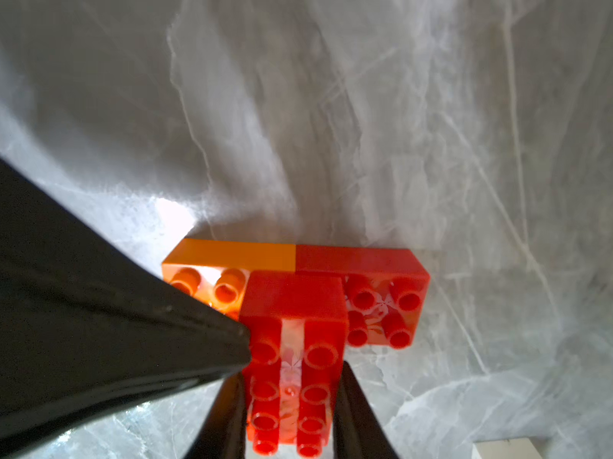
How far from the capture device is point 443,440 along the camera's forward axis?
16.4 cm

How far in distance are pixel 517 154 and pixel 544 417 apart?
6.02 inches

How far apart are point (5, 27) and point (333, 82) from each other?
0.347ft

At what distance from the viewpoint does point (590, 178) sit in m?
0.103

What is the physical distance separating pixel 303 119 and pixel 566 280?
13.2cm

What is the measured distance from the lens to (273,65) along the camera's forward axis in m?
0.084

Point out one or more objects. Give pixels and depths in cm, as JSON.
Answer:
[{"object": "orange brick", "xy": [229, 254], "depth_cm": 9.9}, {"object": "grey counter", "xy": [324, 119], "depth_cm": 9.1}, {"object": "long red brick", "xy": [292, 294], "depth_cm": 8.1}]

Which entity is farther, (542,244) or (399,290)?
(542,244)

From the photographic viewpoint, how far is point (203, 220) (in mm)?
103

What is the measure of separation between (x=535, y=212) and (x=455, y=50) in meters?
0.068

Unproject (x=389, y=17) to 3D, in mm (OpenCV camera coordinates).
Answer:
(25, -61, 80)

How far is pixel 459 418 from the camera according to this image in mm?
156

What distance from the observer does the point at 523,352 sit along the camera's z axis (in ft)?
0.449

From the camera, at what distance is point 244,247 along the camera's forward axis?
10.4 centimetres

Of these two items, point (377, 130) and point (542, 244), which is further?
point (542, 244)

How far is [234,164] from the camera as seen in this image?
0.313ft

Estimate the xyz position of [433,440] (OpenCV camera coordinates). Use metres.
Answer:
(0.078, 0.121, 0.164)

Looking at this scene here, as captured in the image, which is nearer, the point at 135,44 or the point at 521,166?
the point at 135,44
